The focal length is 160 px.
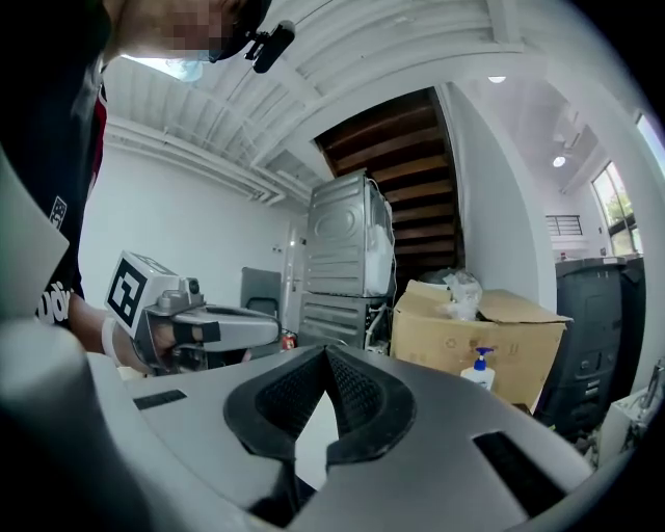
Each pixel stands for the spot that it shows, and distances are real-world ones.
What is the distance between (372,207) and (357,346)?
33.43 inches

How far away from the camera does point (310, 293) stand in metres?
1.05

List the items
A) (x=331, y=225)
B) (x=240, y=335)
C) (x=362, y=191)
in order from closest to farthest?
(x=240, y=335)
(x=362, y=191)
(x=331, y=225)

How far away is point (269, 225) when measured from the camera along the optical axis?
2.45 metres

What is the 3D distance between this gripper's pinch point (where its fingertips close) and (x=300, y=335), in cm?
105.9

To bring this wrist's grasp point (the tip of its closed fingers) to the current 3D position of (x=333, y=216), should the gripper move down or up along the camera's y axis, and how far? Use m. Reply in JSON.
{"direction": "up", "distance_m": 0.386}

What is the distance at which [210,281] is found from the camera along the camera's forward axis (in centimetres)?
168.7

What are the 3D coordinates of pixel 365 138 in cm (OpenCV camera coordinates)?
(34.6, -130.0, 133.2)

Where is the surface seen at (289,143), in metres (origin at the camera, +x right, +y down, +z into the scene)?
(-0.441, -1.283, 1.382)

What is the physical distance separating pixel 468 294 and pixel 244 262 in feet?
7.81

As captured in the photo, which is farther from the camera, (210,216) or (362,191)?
(210,216)

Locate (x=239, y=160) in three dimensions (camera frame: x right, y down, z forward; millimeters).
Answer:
(-1312, -1505, 1811)

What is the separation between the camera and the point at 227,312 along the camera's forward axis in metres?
0.18

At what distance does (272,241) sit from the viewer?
2.49 metres

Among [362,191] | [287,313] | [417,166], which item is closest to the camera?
[362,191]

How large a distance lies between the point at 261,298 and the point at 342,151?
2.13m

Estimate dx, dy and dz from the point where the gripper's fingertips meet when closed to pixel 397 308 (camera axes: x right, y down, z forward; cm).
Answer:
(24.9, 10.2, 43.3)

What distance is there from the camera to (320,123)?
1.15 metres

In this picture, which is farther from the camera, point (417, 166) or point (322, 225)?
point (417, 166)

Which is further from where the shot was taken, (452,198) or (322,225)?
(452,198)

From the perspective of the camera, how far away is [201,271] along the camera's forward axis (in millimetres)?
1609

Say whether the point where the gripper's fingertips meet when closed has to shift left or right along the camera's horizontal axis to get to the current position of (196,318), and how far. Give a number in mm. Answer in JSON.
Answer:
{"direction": "left", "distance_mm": 119}

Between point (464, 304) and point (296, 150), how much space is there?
1936 millimetres

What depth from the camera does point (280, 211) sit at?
2619 mm

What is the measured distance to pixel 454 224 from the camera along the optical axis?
157.7 cm

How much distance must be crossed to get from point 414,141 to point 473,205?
2.790ft

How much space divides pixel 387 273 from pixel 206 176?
8.296 feet
